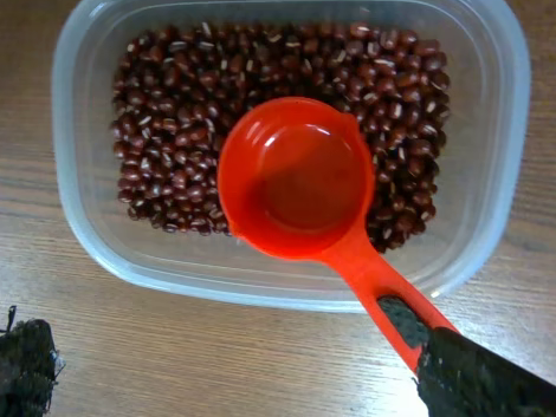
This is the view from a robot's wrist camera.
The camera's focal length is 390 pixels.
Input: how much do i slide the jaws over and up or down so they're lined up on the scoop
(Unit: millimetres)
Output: Right 21 millimetres and up 17 millimetres.
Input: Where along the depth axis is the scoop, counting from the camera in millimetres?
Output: About 155 millimetres.
